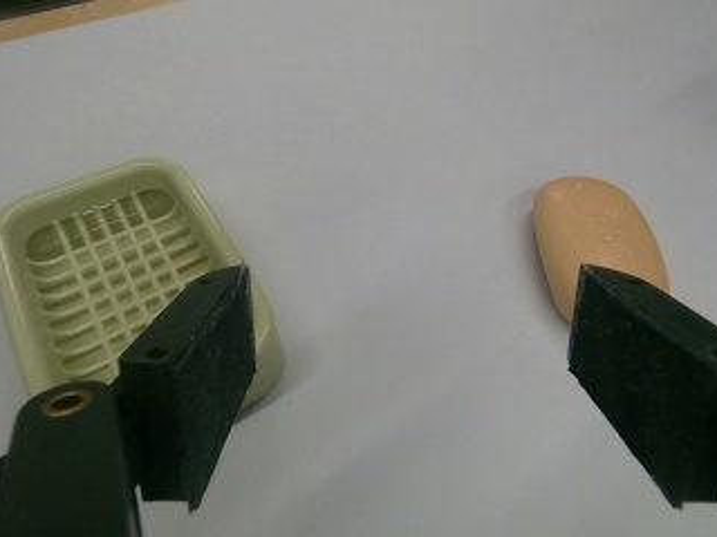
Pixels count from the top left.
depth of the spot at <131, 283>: 203mm
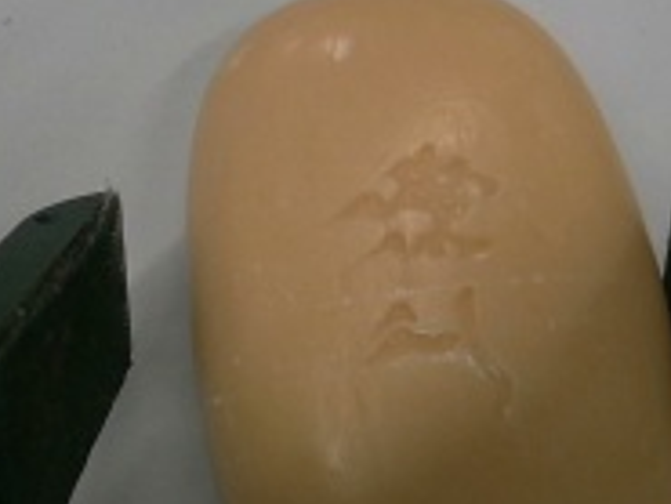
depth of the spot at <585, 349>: 88mm
